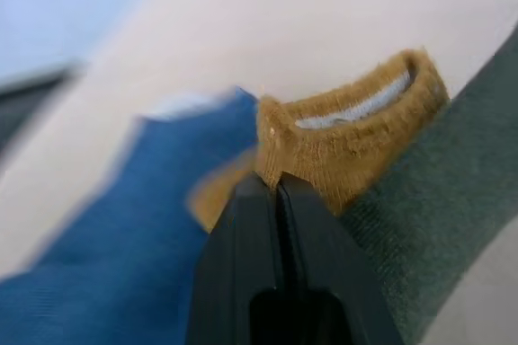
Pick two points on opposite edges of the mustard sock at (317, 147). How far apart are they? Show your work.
True size ~ 3.8 cm
Opposite edges: (302, 100), (339, 214)
Apparent size = sqrt((339 - 302)**2 + (214 - 100)**2) = 120 px
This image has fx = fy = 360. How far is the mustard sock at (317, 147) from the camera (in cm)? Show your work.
Distance from the camera = focal length * true size / apparent size = 360 * 3.8 / 120 = 11.4 cm
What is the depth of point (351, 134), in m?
0.112
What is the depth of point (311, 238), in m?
0.067
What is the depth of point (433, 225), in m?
0.101
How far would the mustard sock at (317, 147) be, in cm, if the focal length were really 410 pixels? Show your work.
Distance from the camera = focal length * true size / apparent size = 410 * 3.8 / 120 = 13.0 cm
